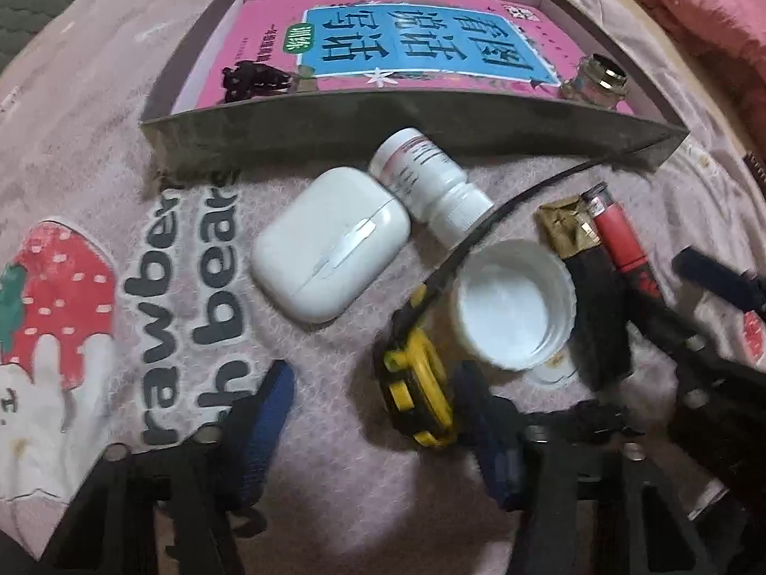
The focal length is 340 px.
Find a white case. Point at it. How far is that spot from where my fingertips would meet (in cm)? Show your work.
Where the fingertips would meet: at (376, 367), depth ≈ 13.1 cm
White case: at (341, 233), depth ≈ 11.9 cm
Forward = object depth − fingertip depth = 11.9 − 13.1 = -1.2 cm
Right of the fingertips ≈ -1.3 cm
Down from the fingertips ≈ -5.1 cm
Distance = √(forward² + right² + down²) = √((-1.2)² + (-1.3)² + (-5.1)²) = 5.4 cm
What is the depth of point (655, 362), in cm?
12.4
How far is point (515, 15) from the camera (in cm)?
22.0
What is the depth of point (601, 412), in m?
0.110
